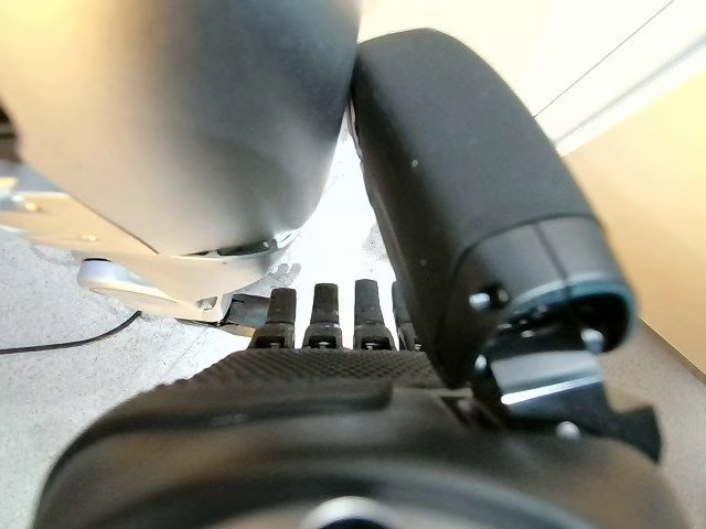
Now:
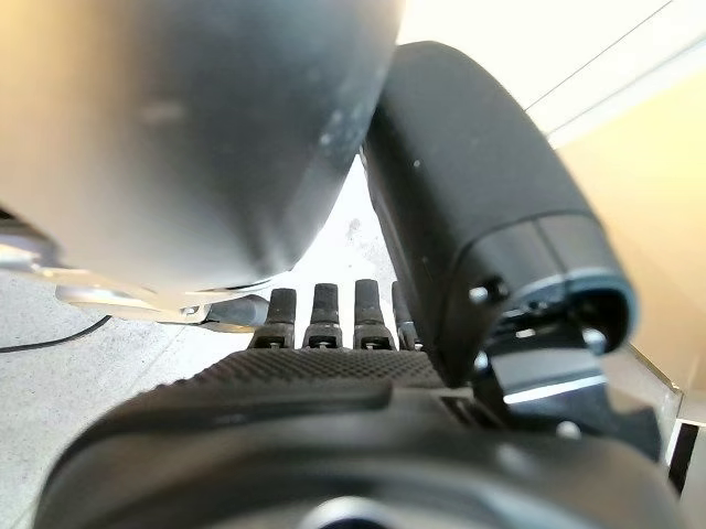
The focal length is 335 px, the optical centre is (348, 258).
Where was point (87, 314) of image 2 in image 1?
[113, 315]
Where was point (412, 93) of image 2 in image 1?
moved
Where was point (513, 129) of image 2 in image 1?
on the gripper
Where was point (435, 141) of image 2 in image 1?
on the gripper
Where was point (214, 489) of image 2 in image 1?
on the gripper
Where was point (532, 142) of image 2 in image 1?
on the gripper
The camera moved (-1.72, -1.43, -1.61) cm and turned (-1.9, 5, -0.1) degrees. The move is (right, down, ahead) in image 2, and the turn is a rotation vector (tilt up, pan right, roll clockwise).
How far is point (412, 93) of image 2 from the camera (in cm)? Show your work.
Same point in image 1: it moved, so can't triangulate
Estimated depth ≈ 6.4 cm
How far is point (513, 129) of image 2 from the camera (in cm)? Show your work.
Same point in image 1: it moves with the camera, so can't triangulate
Estimated depth ≈ 5.6 cm
